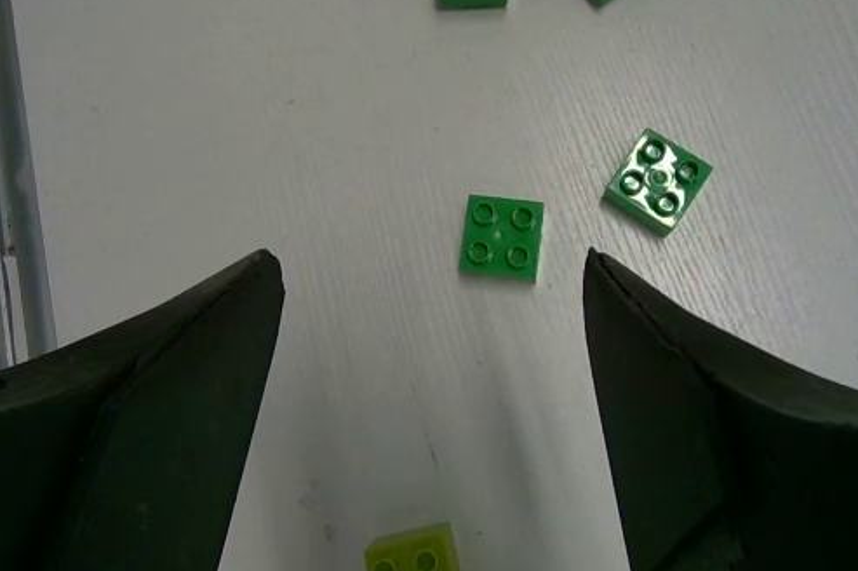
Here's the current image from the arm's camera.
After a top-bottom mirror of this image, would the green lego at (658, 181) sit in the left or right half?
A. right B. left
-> A. right
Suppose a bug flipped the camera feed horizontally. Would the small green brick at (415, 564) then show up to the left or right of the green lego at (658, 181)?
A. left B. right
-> B. right
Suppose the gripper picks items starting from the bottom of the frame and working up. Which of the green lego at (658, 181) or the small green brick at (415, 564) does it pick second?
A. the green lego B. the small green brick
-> A. the green lego
